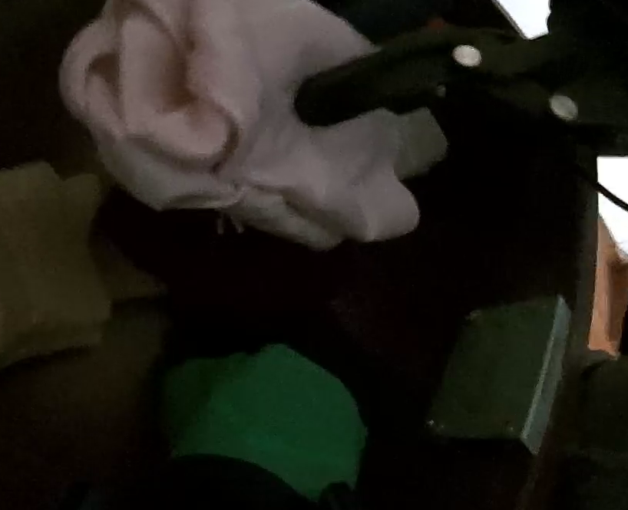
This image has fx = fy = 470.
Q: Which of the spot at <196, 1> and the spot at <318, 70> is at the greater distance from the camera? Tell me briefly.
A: The spot at <318, 70>, I'd say.
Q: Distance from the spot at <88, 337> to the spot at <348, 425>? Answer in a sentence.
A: The distance is about 8.3 cm.
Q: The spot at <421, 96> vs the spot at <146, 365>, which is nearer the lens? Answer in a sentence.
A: The nearer one is the spot at <421, 96>.
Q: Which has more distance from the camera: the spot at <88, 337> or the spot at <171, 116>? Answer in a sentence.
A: That would be the spot at <88, 337>.
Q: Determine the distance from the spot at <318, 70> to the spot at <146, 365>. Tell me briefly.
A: Around 10.5 cm.
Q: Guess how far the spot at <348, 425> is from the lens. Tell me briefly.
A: Close to 12.5 cm.
